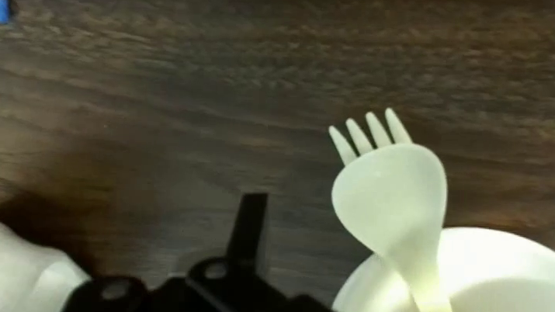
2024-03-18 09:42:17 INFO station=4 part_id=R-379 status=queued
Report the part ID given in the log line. R-379
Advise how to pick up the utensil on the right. Grip it gently by the handle, keeping clear of the part that goes in the mouth.
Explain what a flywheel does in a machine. A flywheel stores rotational energy and helps keep a machine's speed steady.
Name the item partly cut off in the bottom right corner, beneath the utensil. A white, rounded dish
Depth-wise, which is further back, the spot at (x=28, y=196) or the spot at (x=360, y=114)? The spot at (x=28, y=196)
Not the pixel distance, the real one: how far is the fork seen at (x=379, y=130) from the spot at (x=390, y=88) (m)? Roughly 0.016 m
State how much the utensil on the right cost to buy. I can't tell its price from the photo.
